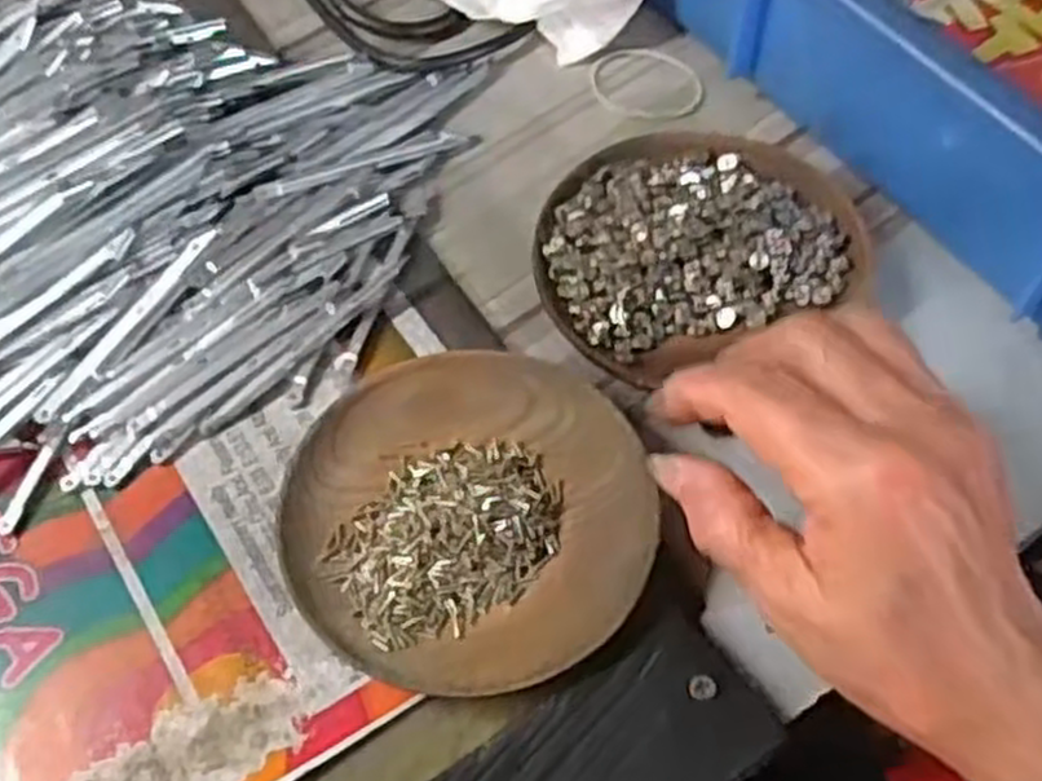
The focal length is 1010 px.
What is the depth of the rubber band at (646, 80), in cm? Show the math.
Opposite edges: (591, 89), (703, 82)
True size ≈ 4.7 cm
Apparent size = sqrt((703 - 591)^2 + (89 - 82)^2) = 112 px
Distance = focal length * true size / apparent size = 1010 * 4.7 / 112 = 42.4 cm
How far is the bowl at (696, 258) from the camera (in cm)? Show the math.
Opposite edges: (545, 310), (833, 180)
True size ≈ 11.5 cm
Apparent size = sqrt((833 - 545)^2 + (310 - 180)^2) = 316 px
Distance = focal length * true size / apparent size = 1010 * 11.5 / 316 = 36.8 cm
